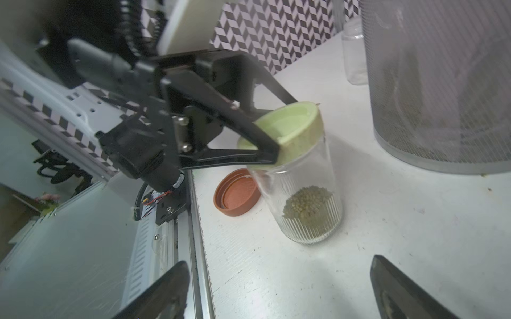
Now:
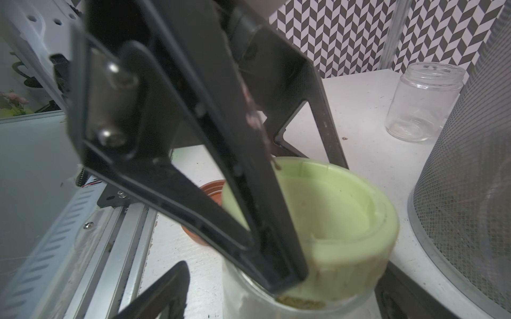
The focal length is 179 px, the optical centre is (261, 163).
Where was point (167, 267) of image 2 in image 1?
[218, 237]
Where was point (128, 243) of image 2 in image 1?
[186, 236]
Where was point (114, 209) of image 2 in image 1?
[168, 222]
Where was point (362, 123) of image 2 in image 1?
[330, 85]
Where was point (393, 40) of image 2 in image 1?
[339, 3]
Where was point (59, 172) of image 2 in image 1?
[120, 218]
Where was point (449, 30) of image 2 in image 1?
out of view
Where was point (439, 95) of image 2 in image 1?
hidden
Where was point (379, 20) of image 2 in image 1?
out of view
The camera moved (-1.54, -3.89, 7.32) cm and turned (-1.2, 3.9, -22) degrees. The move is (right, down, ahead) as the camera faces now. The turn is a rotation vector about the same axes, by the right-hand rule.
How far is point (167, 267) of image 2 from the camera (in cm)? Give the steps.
Match in image 1: (218, 237)
Lens distortion: small, but non-square pixels can throw off triangulation
Depth by eye ≈ 18.7 cm
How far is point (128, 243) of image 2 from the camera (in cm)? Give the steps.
Match in image 1: (186, 236)
Lens distortion: small, but non-square pixels can throw off triangulation
Depth by eye ≈ 20.9 cm
